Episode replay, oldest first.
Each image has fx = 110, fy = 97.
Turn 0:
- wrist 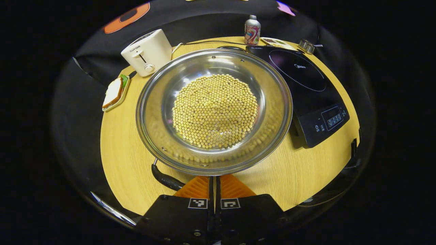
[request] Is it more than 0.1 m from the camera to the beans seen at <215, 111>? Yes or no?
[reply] Yes
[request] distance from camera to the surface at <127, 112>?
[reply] The surface at <127, 112> sits about 0.242 m away.
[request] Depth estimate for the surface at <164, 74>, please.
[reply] About 0.176 m.
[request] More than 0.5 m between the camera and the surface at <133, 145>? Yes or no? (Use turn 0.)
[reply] No
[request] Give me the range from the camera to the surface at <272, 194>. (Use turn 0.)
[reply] Roughly 0.150 m.
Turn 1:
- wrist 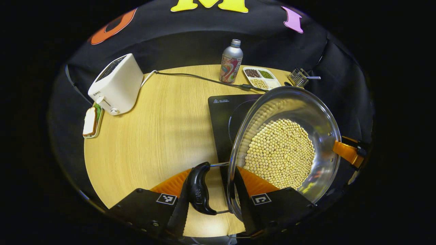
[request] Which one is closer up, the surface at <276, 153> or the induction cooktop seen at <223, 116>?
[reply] The surface at <276, 153>, it seems.
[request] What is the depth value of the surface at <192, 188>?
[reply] The depth is 0.097 m.
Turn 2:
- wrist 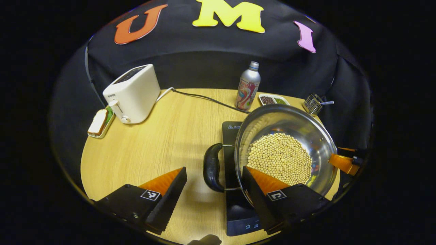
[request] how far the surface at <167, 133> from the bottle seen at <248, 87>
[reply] The distance is about 0.283 m.
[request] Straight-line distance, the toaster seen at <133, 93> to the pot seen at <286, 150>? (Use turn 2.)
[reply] Somewhere around 0.424 m.
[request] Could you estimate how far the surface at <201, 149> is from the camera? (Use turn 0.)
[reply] Depth: 0.175 m.
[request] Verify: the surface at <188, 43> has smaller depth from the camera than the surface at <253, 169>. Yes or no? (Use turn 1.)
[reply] No
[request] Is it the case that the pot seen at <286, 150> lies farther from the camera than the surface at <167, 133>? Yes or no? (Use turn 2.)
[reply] No
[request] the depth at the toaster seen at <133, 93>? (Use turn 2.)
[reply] Around 0.224 m.
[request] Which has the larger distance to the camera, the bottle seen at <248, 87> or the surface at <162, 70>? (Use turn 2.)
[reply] It would be the surface at <162, 70>.
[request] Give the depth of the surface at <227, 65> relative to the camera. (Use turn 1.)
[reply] It's roughly 0.284 m from the lens.
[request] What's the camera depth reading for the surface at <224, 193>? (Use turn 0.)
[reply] Approximately 0.083 m.
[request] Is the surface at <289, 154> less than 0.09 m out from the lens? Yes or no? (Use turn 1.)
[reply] No
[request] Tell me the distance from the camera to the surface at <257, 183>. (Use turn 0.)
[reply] I'd say 0.164 m.
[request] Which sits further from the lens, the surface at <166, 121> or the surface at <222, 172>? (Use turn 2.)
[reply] I think the surface at <166, 121>.
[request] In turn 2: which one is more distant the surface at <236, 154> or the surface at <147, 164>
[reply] The surface at <147, 164> is further away.
